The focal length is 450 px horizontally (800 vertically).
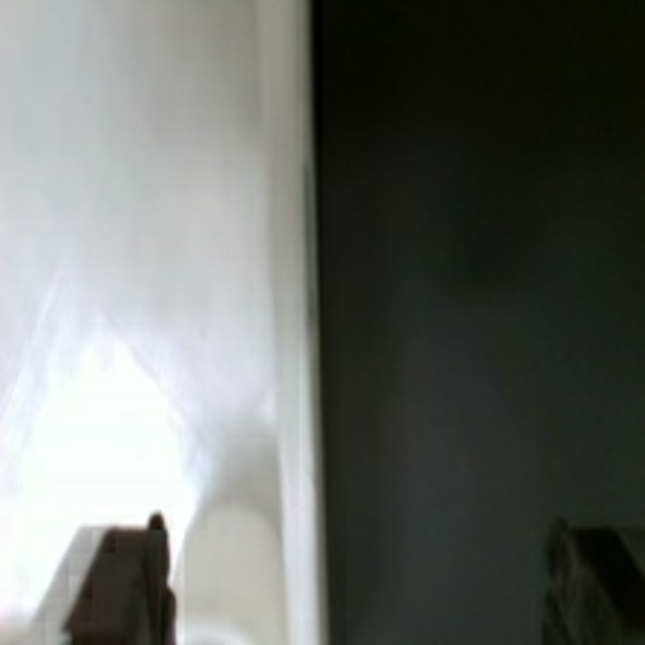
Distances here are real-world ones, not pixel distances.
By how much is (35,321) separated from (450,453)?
106mm

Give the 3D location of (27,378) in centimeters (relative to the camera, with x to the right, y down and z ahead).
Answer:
(-7.6, 0.9, 11.5)

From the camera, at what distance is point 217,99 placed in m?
0.101

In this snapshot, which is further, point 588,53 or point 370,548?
point 370,548

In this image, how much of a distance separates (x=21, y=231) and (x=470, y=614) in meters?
0.129

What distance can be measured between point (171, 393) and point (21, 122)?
48 mm

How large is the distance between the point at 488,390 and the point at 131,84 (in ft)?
0.308

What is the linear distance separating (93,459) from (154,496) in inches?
0.64

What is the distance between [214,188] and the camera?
4.15 inches

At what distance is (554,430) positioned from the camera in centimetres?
11.6

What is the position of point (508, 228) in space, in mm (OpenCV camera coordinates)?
(43, -12, 107)

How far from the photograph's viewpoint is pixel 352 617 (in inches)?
5.11

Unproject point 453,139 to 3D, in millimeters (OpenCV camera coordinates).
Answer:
(29, -23, 103)

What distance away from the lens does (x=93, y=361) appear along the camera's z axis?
0.375 feet

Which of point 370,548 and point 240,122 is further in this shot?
point 370,548

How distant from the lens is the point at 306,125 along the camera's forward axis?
0.336 feet

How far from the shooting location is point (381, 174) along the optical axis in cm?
10.5

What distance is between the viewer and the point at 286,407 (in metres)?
0.117

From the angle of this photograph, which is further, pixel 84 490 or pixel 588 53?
pixel 84 490

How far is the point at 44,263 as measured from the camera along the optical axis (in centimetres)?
10.9

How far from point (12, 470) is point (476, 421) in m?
0.121
